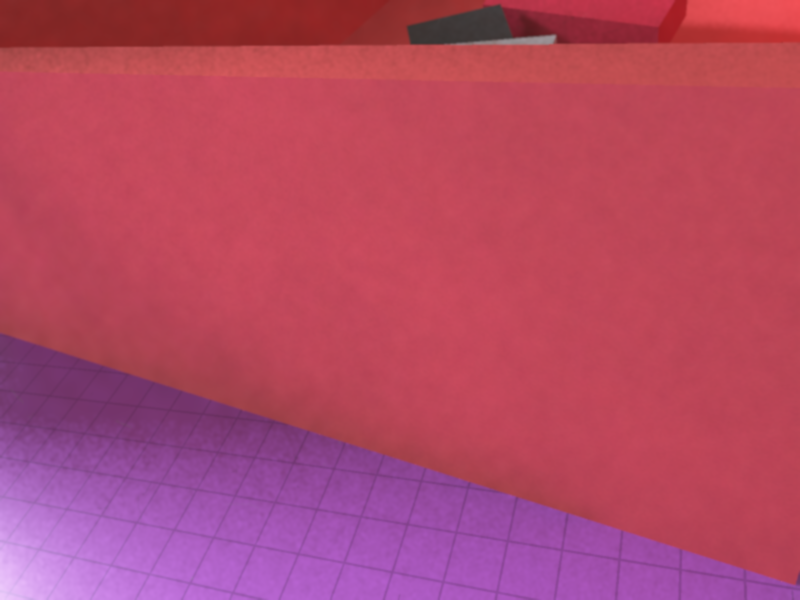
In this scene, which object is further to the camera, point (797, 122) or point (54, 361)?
point (54, 361)

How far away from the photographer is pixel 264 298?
0.598 feet

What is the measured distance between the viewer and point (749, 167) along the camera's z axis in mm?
98

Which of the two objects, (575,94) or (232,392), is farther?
(232,392)

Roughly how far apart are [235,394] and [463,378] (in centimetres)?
9.6

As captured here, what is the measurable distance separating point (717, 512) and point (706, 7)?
1.027 ft

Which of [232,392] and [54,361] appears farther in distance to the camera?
[54,361]

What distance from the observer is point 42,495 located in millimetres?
229

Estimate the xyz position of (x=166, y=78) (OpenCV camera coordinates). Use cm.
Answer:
(-4.7, -4.4, 14.3)

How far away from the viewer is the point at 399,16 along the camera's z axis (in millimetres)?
466

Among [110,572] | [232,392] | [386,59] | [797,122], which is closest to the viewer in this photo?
[797,122]

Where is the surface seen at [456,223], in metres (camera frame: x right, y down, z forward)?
(0.010, -0.014, 0.132)

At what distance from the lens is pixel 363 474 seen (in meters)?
0.207

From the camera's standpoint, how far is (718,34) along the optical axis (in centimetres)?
35.1

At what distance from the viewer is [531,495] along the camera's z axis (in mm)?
187

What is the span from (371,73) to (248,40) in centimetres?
29.2

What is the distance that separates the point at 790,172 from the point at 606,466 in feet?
0.283

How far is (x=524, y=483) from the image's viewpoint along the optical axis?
0.604 ft

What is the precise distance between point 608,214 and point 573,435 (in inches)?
2.50

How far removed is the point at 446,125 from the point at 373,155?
0.058 ft

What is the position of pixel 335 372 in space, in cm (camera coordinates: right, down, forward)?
(-1.7, 1.9, 19.1)

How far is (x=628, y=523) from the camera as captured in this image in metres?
0.174

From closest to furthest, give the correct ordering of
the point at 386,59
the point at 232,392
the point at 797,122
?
the point at 797,122 → the point at 386,59 → the point at 232,392
